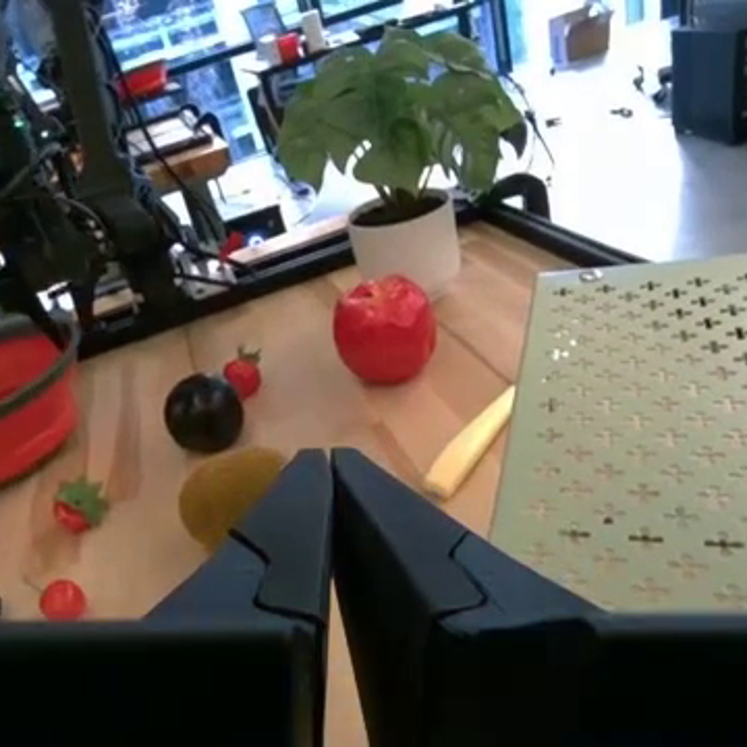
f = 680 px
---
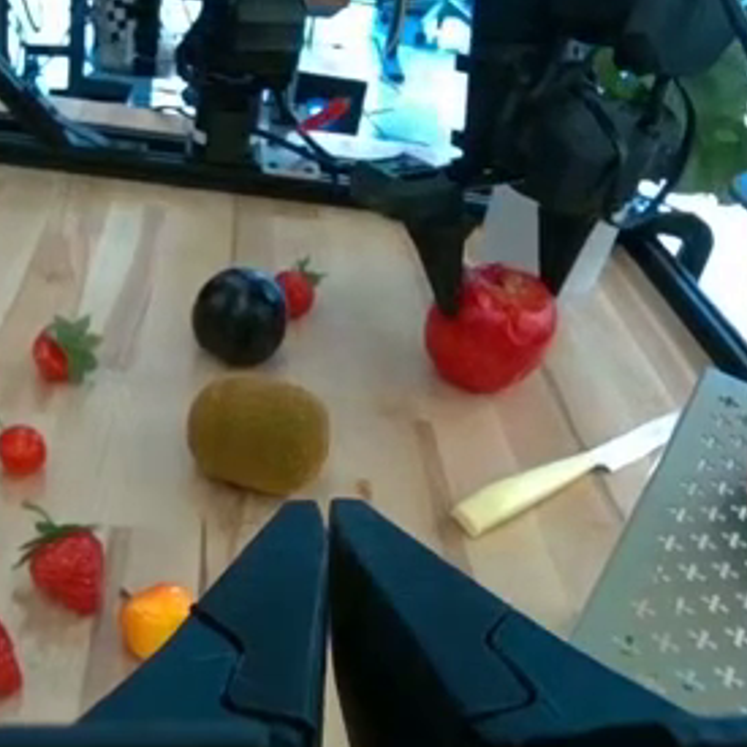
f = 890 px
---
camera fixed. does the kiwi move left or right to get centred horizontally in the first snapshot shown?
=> right
